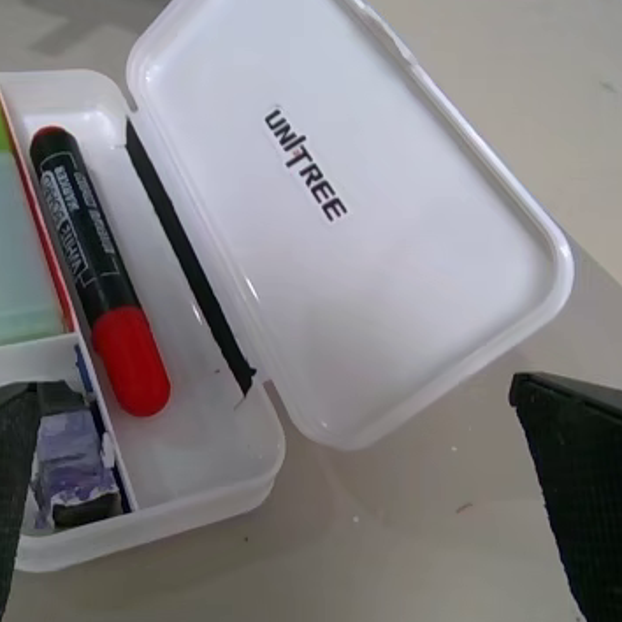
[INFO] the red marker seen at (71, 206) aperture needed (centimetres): 1.7
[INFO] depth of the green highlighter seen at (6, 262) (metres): 0.233
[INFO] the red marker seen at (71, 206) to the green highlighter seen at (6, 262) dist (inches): 1.3
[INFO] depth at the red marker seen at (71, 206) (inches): 9.7
